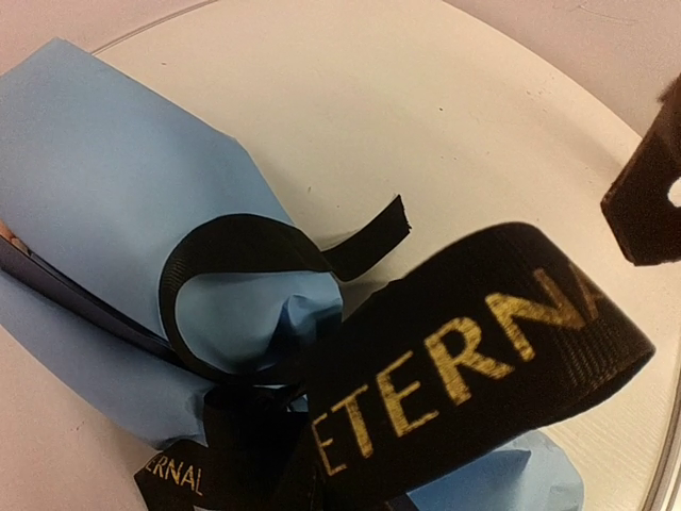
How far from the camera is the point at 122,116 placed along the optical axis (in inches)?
4.50

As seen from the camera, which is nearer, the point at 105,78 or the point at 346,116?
the point at 105,78

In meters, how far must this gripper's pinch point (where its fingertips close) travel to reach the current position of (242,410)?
0.03

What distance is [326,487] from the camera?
0.203ft

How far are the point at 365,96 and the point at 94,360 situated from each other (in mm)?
309

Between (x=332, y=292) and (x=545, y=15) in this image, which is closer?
(x=332, y=292)

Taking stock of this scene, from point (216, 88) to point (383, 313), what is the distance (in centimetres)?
31.1

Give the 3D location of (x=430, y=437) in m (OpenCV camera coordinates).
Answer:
(0.015, 0.029, 0.050)

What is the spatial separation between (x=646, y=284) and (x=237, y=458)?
0.38m

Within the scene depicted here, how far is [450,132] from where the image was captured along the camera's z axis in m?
0.32

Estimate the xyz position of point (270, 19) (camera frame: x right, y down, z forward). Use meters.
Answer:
(-0.076, -0.288, 0.390)

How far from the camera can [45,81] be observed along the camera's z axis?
9.8cm

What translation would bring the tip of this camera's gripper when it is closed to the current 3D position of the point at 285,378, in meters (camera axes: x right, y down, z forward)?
(-0.016, -0.009, 0.022)

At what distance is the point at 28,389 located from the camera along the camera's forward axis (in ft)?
0.52

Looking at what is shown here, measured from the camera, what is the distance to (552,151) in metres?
0.34

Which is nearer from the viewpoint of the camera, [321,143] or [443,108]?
[321,143]

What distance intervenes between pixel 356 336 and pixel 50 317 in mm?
133

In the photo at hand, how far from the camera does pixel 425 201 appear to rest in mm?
269

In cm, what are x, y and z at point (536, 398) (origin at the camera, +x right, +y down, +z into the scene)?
(2.9, 2.1, 4.2)

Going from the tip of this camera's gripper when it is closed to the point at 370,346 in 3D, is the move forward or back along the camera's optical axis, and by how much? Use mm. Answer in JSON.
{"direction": "back", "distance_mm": 27}

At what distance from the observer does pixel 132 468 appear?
152mm

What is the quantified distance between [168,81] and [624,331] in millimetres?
379

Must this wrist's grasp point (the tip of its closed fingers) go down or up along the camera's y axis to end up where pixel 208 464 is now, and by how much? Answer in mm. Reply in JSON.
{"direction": "down", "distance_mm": 22}

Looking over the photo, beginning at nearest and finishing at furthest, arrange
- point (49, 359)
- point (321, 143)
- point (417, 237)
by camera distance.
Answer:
point (49, 359) → point (417, 237) → point (321, 143)

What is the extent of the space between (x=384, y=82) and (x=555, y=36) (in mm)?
367

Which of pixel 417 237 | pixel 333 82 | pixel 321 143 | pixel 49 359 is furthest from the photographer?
pixel 333 82

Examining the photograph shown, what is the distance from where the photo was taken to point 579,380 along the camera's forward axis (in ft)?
0.13
